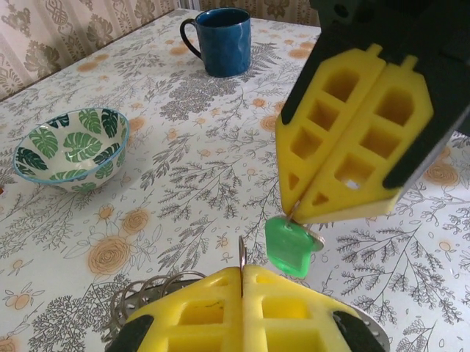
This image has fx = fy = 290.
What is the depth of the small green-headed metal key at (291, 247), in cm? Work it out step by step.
True span ~ 2.1 cm
Edges: (265, 232), (310, 259)
Span in pixels = sqrt((310 - 265)**2 + (259 - 232)**2) = 52 px
Distance = focal length * true span / span in pixels = 290 * 2.1 / 52 = 11.7 cm
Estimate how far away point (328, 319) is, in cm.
6.1
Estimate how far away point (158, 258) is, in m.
0.27
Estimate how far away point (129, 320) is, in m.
0.06
